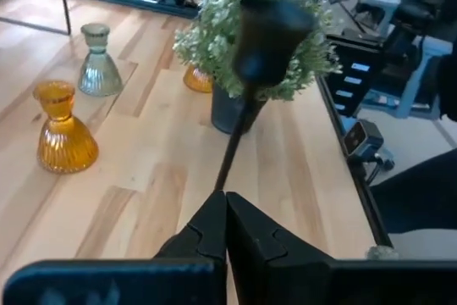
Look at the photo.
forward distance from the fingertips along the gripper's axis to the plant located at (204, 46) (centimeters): 23
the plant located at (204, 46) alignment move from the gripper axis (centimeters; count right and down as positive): [-1, -7]
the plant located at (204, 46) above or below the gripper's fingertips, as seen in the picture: above
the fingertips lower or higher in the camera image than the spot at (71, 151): lower
